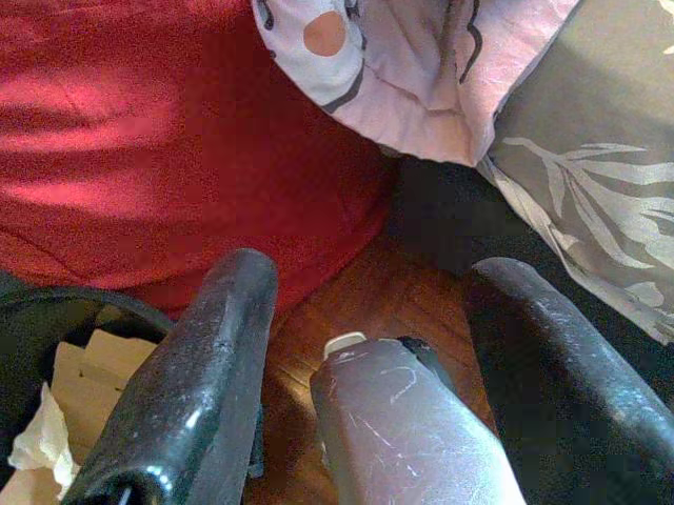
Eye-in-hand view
What's the depth of the surface at column 65, row 217 in this frame? Tell me briefly. About 26.2cm from the camera.
Determine the distance from the surface at column 613, row 316 to the surface at column 411, row 390. Tell me briefly. Roughly 34.3cm in a straight line.
Distance from camera: which is greater, the surface at column 579, row 17 or the surface at column 25, row 181? Answer in a sentence. I think the surface at column 579, row 17.
farther from camera: the surface at column 13, row 201 than the surface at column 332, row 77? Write 1 for yes and 0 for no. 0
What depth does the camera see the surface at column 613, row 316 at? Tell me briefly. Maybe 42.7cm.
how far apart the surface at column 65, row 217 and the surface at column 25, row 181
Answer in a sentence. It's about 3.8cm.
How far away from the viewer does the surface at column 411, row 390 sit? Answer in a sentence. It's about 19.0cm away.
How far apart, point to point, are the surface at column 579, row 17 and the surface at column 13, row 201? Answer in a sentence. I'd say 35.7cm.
